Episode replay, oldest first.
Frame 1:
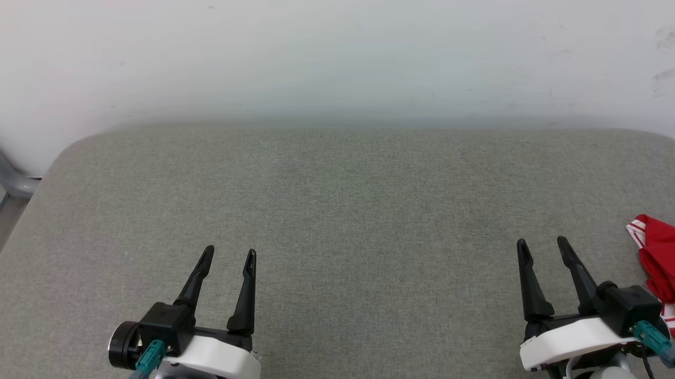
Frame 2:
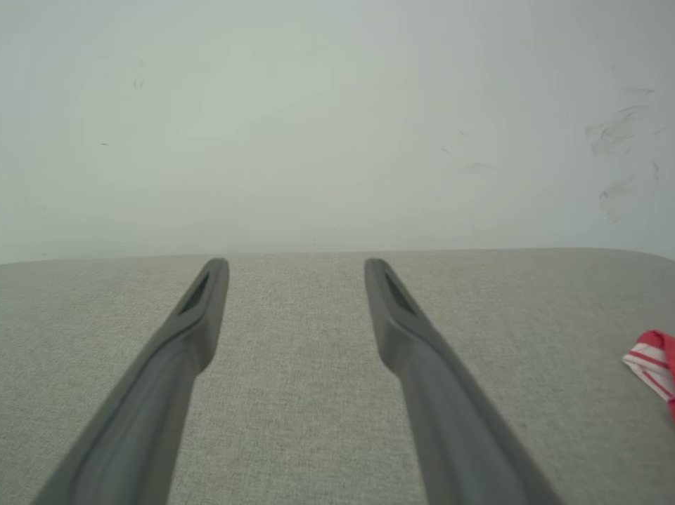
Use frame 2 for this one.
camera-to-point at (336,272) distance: 41 centimeters
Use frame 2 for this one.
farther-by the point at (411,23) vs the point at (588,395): 24 centimeters
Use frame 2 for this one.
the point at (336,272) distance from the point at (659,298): 31 centimeters
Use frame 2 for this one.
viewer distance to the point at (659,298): 35 centimeters
